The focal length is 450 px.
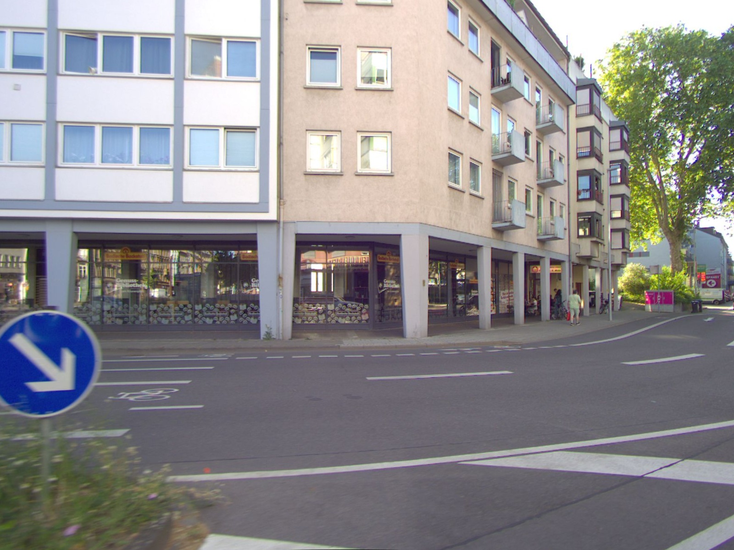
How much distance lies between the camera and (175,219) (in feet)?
47.4

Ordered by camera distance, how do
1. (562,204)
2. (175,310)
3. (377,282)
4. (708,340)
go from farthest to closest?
(562,204), (377,282), (175,310), (708,340)

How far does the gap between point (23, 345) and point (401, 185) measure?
12062 millimetres

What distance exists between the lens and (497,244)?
22.5 m

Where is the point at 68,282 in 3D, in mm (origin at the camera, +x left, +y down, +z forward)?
(9679, 231, 14255)

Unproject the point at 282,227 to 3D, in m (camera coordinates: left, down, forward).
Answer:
(2.80, -1.51, 14.77)

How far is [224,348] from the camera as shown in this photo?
1133cm

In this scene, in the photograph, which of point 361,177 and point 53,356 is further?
point 361,177

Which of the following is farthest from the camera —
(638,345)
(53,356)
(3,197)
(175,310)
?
(175,310)

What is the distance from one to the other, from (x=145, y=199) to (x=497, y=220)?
13.8 m

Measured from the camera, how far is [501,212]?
2079 centimetres

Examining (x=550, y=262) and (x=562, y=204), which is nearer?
(x=562, y=204)

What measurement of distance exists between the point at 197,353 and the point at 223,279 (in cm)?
1396

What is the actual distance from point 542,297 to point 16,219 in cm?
2367

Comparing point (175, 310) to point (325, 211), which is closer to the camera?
point (325, 211)

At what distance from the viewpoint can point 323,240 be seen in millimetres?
17852

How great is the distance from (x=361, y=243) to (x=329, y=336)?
26.7 ft

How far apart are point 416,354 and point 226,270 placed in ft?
53.7

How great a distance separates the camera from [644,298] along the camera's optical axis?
4057 centimetres

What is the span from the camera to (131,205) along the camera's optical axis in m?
13.8

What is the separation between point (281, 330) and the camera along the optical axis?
1471 cm

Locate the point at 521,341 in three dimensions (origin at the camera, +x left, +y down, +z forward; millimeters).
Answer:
(-4354, 1813, 12917)

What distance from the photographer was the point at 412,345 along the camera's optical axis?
1203 cm
